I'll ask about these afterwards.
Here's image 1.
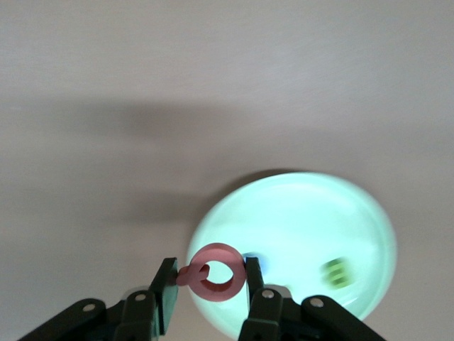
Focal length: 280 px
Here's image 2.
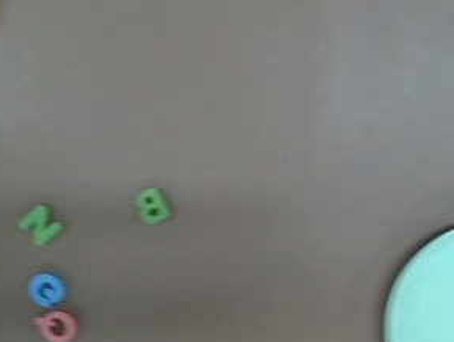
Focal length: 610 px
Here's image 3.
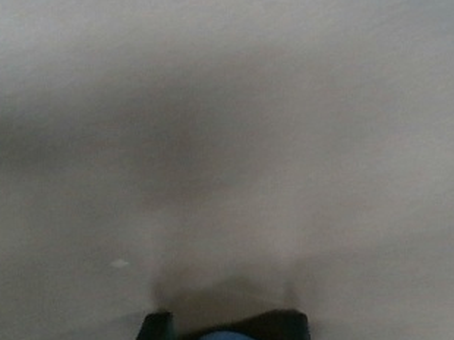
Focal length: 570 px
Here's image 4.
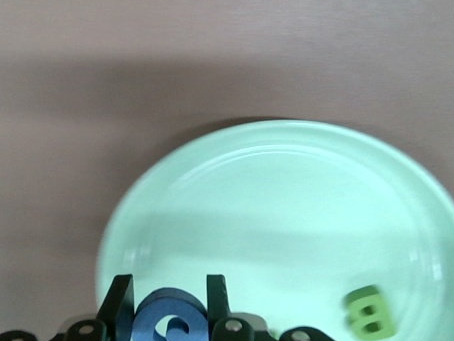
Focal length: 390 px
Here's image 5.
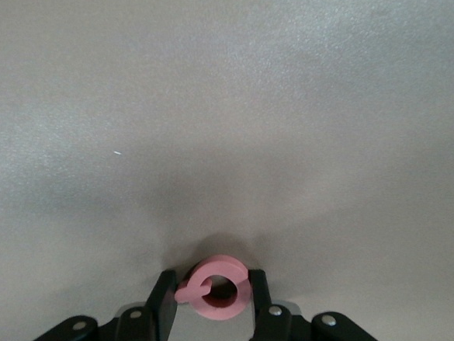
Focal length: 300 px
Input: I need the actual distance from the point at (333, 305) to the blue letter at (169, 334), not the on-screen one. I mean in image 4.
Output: The distance is about 0.124 metres.
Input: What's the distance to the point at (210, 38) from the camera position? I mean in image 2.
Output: That's 0.576 metres.
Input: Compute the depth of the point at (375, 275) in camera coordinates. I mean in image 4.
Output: Somewhere near 0.229 metres.
